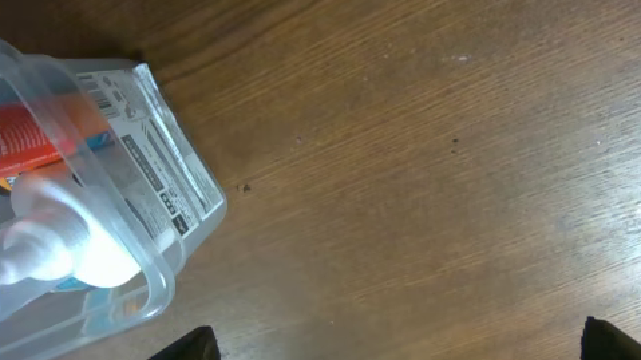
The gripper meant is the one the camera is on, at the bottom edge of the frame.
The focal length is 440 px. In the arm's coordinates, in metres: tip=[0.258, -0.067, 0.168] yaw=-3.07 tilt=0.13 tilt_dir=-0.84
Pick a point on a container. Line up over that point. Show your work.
Container: at (129, 190)
Where the gripper would land: (407, 154)
Error right in the image ~ -0.124 m
Error up in the image ~ 0.000 m
Image right, in the arm's axes = (cos(yaw), sin(yaw)) = (cos(-3.07), sin(-3.07)) = (-0.997, -0.072)
Image up, in the arm's axes = (-sin(yaw), cos(yaw)) = (0.072, -0.997)
Move = error right * image right + error up * image up = -0.124 * (-0.997, -0.072) + 0.000 * (0.072, -0.997) = (0.124, 0.009) m
Goal = tip + move = (0.258, -0.067) + (0.124, 0.009) = (0.382, -0.058) m
Length of the move = sqrt(0.124**2 + 0.009**2) = 0.124 m
Lined up before moving (within 0.02 m)? 0.124 >= 0.02, so no
